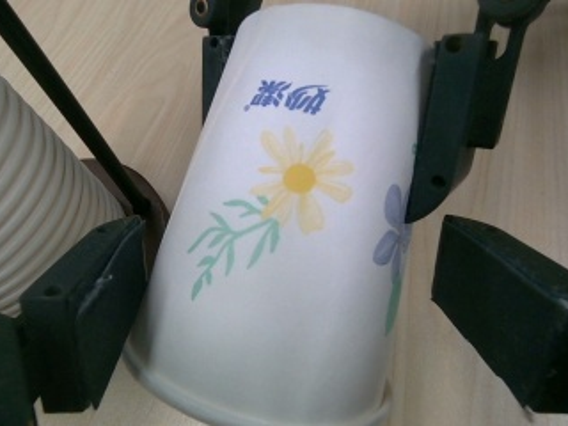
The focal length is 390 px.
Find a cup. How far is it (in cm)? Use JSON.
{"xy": [291, 231], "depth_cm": 7.0}
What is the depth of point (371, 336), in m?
0.074
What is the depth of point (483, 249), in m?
0.071
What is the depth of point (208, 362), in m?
0.069
